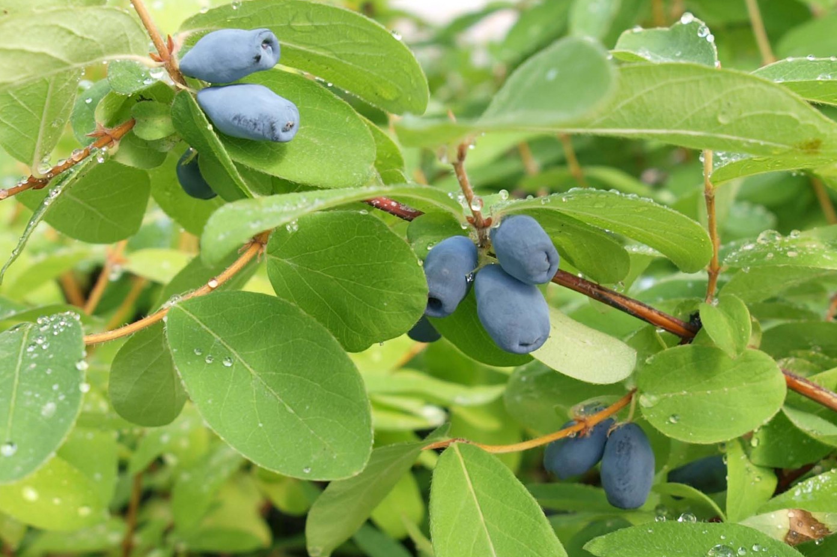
- Straight-line distance, the point at [332, 145] to the elongated blue berry at [250, 111]?
(1) 22 mm (2) 108 mm (3) 37 mm (4) 64 mm
- 1
- Where along the depth axis is the berry with dark blue skin at [231, 54], counting from the camera?
(1) 811 mm (2) 457 mm (3) 1441 mm (4) 257 mm
- 4
- What's the length of the vector from the berry with dark blue skin at [231, 54] to the point at [53, 40]?
(1) 21 mm (2) 32 mm (3) 13 mm
- 2
- What is the true 3D distance from the point at [670, 114] to the point at [355, 441]?
(1) 38 mm (2) 80 mm
- 2
- Distance of the elongated blue berry at [250, 111] from the lens?
(1) 460 mm (2) 258 mm
- 2
- What distance separates the point at [670, 114] from the camera?
(1) 236 mm (2) 457 mm (3) 122 mm (4) 885 mm
- 1
